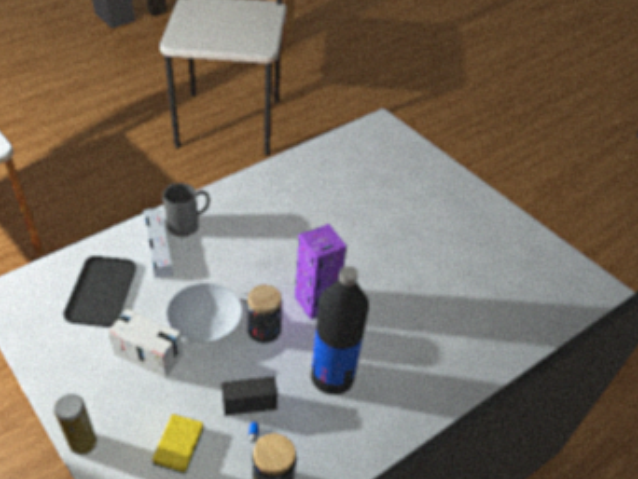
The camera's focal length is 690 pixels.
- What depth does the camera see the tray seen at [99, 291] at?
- 146 centimeters
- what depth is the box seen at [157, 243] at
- 153 centimeters
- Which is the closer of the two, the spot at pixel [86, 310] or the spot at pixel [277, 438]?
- The spot at pixel [277, 438]
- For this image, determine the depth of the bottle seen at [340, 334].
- 118 centimeters
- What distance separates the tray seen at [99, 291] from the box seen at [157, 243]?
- 17 centimeters
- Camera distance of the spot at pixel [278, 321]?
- 137 centimeters
